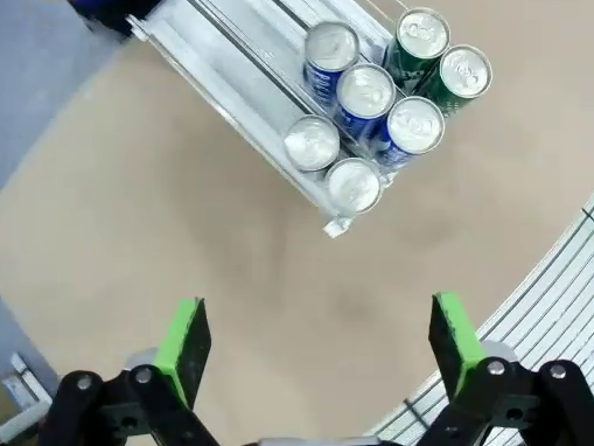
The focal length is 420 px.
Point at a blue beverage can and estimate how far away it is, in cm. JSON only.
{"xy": [367, 90], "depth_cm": 36.6}
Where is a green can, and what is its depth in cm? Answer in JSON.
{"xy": [420, 40], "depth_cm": 37.0}
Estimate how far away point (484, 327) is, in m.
0.62
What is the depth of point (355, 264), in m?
0.50
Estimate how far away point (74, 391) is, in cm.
8.4
